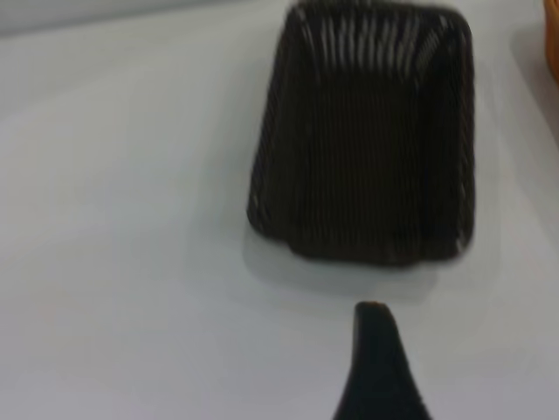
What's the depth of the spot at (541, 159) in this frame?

23.9 inches.

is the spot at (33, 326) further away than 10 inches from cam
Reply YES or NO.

YES.

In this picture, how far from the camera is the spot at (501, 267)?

21.7 inches.

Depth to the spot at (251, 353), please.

20.5 inches.

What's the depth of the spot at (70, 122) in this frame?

25.6 inches.

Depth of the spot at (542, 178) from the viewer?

23.5 inches.

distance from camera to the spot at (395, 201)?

22.6 inches.

